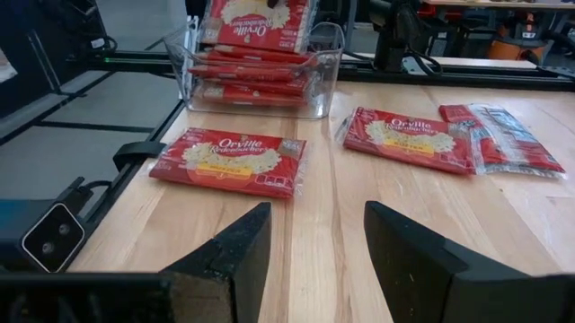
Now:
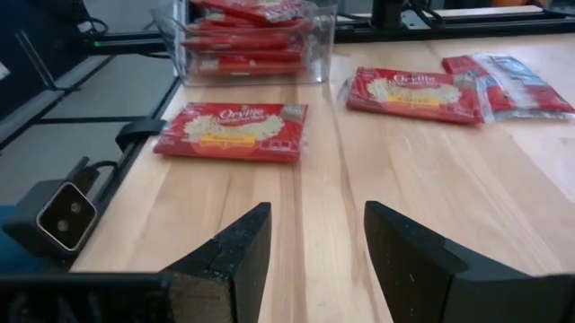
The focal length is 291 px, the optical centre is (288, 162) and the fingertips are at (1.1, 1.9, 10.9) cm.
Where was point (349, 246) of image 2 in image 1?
[335, 292]
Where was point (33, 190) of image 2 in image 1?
[22, 207]
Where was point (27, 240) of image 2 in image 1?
[8, 260]
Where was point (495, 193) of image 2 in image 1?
[482, 247]
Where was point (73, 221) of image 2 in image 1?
[59, 243]
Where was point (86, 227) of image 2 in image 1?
[72, 250]
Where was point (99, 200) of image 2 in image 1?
[88, 221]
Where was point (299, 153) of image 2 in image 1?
[293, 190]
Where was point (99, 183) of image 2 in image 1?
[90, 203]
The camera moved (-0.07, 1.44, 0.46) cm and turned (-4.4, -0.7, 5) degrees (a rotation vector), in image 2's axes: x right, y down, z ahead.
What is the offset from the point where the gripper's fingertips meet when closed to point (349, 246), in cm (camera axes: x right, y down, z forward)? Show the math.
Same point in image 1: (335, 292)
Lens distortion: small
Corrected for the turn = (335, 292) rotated by (4.4, 0.7, -5) degrees = (347, 262)
Parallax in y = 262 - 246 = 16 px
Pixels from centre = 262 - 162 = 100 px
Depth = (focal length · move down - pixels from centre · move ahead) / parallax = (291 · 1.44 - 100 · 0.46) / 16 = (419.04 - 46) / 16 = 373.04 / 16 = 23.3 cm
Right of the camera = (x - centre x) · depth / focal length = (349 - 288) · 23.3 / 291 = 4.9 cm
Down from the camera = (y - centre y) · depth / focal length = (246 - 162) · 23.3 / 291 = 6.7 cm
Offset = (right, down, depth) - fingertips = (4.9, 6.7, 23.3) - (1.1, 1.9, 10.9) = (3.8, 4.8, 12.4) cm
Between the fingers? no
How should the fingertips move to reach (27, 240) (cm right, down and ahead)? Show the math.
Same point in image 1: (8, 260)
Lens distortion: small, but there's too little parallax to triangulate reliably
Depth by eye ≈ 20.3 cm
Right of the camera ≈ -18.5 cm
Down from the camera ≈ 5.5 cm
Offset = (right, down, depth) - fingertips = (-18.5, 5.5, 20.3) - (1.1, 1.9, 10.9) = (-19.6, 3.6, 9.4) cm
Between the fingers? no
